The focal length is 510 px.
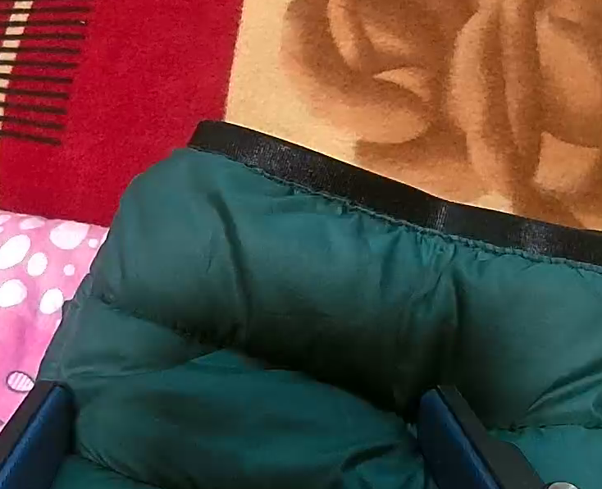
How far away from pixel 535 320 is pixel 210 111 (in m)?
0.174

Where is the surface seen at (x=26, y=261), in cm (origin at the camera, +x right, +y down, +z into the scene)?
(-12.1, 0.7, 20.0)

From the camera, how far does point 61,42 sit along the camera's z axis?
235 mm

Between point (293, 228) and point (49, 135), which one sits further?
point (49, 135)

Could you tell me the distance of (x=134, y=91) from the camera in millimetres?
234

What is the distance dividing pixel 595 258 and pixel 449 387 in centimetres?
5.6

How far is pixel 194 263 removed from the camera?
0.117m

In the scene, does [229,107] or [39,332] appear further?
[229,107]

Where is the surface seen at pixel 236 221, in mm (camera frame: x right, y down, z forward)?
(-15, -6, 119)

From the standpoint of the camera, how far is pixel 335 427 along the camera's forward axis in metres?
0.107

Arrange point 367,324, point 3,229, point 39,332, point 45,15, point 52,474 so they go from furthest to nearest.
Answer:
point 45,15 → point 3,229 → point 39,332 → point 367,324 → point 52,474

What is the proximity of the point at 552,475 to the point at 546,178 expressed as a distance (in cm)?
15.8

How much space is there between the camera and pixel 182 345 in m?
0.116

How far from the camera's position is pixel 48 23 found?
0.235 metres

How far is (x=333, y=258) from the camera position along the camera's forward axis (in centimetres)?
11.8

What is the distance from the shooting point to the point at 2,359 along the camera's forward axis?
0.538ft

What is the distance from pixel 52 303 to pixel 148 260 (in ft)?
0.330

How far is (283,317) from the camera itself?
0.380 feet

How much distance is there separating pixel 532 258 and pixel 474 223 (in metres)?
0.018

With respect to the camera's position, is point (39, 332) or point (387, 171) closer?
point (39, 332)

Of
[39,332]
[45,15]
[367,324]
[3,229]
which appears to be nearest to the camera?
[367,324]

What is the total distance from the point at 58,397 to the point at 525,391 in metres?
0.111

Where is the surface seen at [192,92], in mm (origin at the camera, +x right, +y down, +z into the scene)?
(-51, -73, 231)
